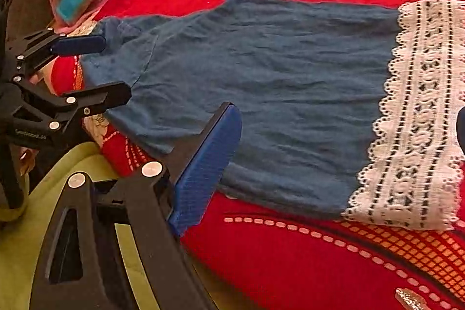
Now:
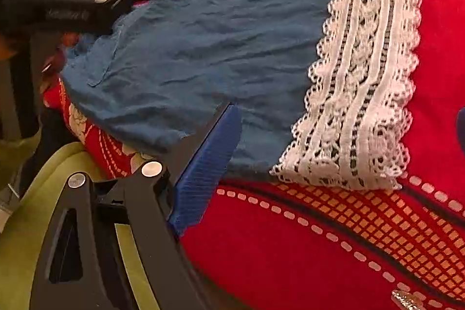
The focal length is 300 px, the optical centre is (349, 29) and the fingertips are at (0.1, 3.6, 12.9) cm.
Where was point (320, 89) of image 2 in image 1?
[384, 143]
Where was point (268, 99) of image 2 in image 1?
[333, 146]
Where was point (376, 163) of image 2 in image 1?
[442, 211]
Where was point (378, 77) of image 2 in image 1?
[442, 141]
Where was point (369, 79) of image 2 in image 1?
[435, 142]
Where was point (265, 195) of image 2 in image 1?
[330, 231]
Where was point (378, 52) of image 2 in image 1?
[440, 119]
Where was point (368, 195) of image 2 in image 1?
[423, 234]
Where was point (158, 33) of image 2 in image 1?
[200, 55]
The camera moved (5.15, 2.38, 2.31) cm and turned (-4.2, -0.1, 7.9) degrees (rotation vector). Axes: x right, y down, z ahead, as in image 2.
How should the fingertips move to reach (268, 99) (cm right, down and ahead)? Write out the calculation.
Same point in image 1: (333, 146)
Lens distortion: small
With the camera's turn undone = (333, 146) rotated by (4.2, 0.1, -7.9) degrees = (348, 122)
Parallax in x = 348 - 268 = 80 px
Pixels from centre = 348 - 349 = -1 px
Depth = (focal length * move right - pixels from centre * move ahead) / parallax = (300 * 5.15 - (-1) * 2.31) / 80 = (1545 - (-2.31)) / 80 = 1547.31 / 80 = 19.3 cm
Right of the camera: about -5.4 cm
Down from the camera: about 4.7 cm
From the fingertips = (right, down, depth) - fingertips = (-5.4, 4.7, 19.3) - (0.1, 3.6, 12.9) = (-5.5, 1.1, 6.4) cm
Is that point where the fingertips would close? no
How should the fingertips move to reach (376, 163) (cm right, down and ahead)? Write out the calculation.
Same point in image 1: (442, 211)
Lens distortion: too large to triangulate
Estimated depth: about 11.6 cm
Right of the camera: about 1.1 cm
Down from the camera: about 5.6 cm
From the fingertips = (right, down, depth) - fingertips = (1.1, 5.6, 11.6) - (0.1, 3.6, 12.9) = (1.0, 2.0, -1.3) cm
Is that point where the fingertips would close? maybe
